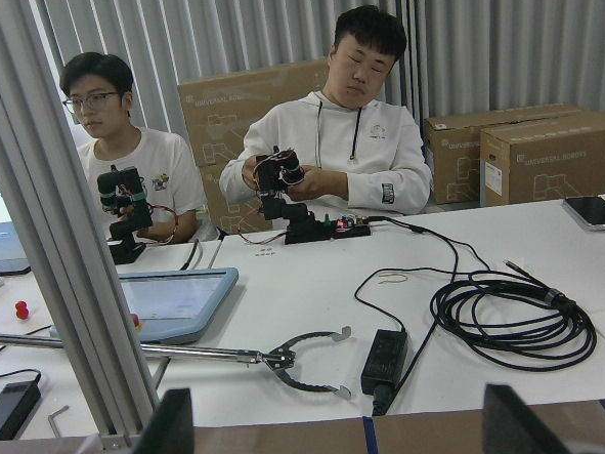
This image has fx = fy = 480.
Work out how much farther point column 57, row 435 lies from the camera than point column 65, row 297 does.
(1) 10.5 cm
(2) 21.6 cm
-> 2
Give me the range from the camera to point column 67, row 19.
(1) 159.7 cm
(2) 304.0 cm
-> 2
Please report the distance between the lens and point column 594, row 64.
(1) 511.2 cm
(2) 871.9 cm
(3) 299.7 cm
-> 3
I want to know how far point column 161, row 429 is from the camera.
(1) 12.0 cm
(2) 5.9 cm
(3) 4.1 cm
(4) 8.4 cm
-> 1
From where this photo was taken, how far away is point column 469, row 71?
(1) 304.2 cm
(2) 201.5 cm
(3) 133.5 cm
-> 1
